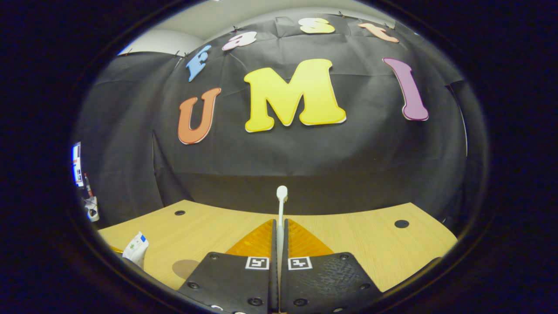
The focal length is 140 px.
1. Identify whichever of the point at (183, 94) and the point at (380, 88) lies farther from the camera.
Seen from the camera, of the point at (183, 94) and the point at (380, 88) the further one is the point at (183, 94).
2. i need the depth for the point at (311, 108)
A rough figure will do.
In camera coordinates, the point at (311, 108) has a depth of 399 mm.
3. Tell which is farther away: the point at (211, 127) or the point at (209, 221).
Between the point at (211, 127) and the point at (209, 221), the one lying at greater depth is the point at (211, 127).
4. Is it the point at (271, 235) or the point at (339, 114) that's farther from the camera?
Between the point at (271, 235) and the point at (339, 114), the greater distance from the camera belongs to the point at (339, 114).
